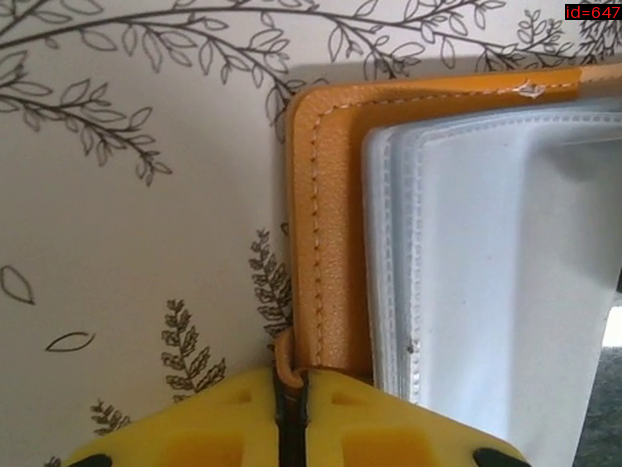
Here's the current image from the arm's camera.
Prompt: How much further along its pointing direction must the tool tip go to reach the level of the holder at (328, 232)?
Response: About 0.007 metres along the axis.

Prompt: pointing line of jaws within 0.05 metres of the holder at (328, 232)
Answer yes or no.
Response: yes

